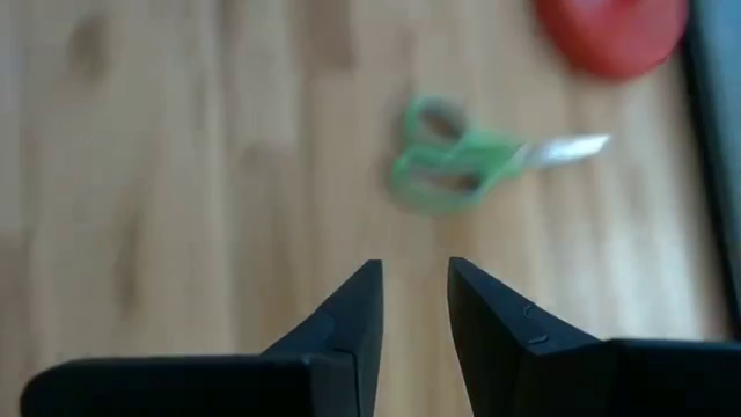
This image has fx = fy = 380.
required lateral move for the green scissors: right
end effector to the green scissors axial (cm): 15.8
